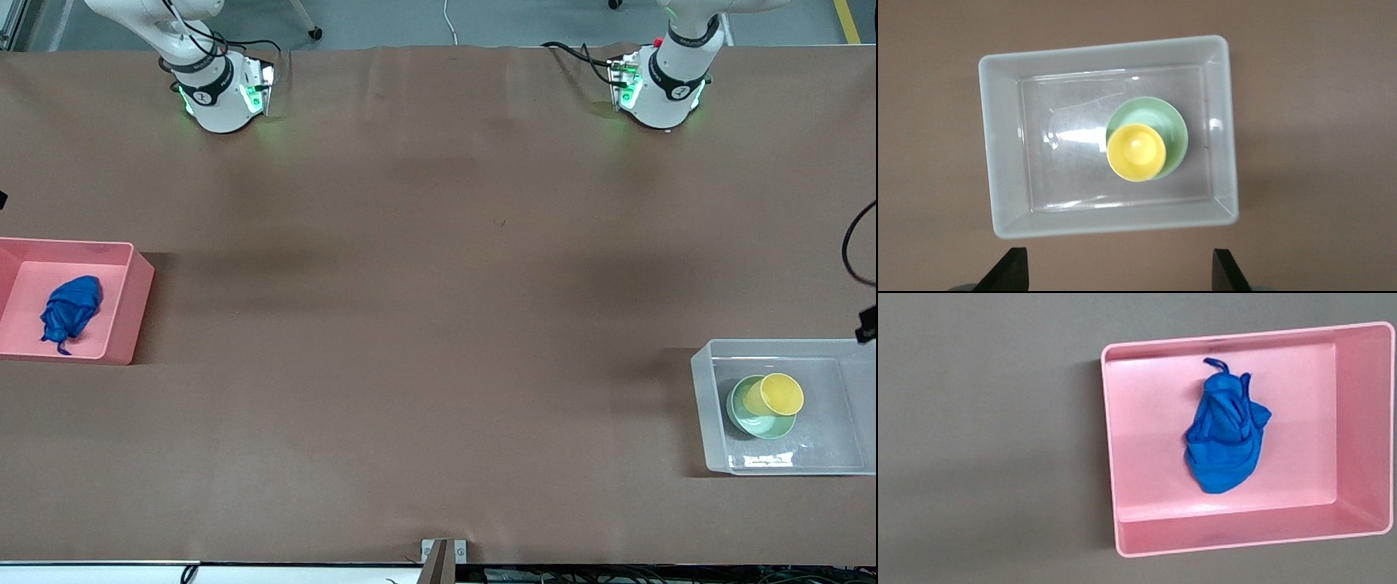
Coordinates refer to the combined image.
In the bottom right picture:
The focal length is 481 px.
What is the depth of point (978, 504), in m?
0.64
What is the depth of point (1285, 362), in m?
0.62
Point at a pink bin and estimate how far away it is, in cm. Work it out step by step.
Position in the image: (1368, 437)
Endpoints: (1109, 451), (1392, 428)
Apparent size = √((1392 - 1109)² + (451 - 428)²) = 284 px
True size ≈ 33.4 cm
Distance from the camera = focal length × true size / apparent size = 481 × 33.4 / 284 = 56.6 cm
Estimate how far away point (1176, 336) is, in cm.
61.3
